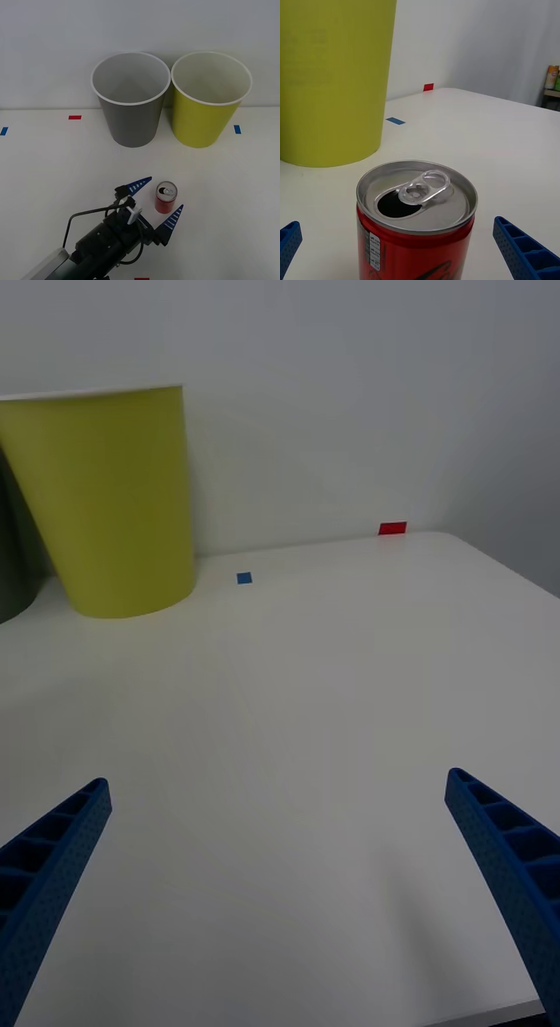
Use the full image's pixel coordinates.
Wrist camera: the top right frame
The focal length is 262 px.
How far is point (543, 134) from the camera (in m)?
0.457
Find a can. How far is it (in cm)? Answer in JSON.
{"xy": [415, 265], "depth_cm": 9.9}
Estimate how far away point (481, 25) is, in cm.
77.7
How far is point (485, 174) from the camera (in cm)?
33.0
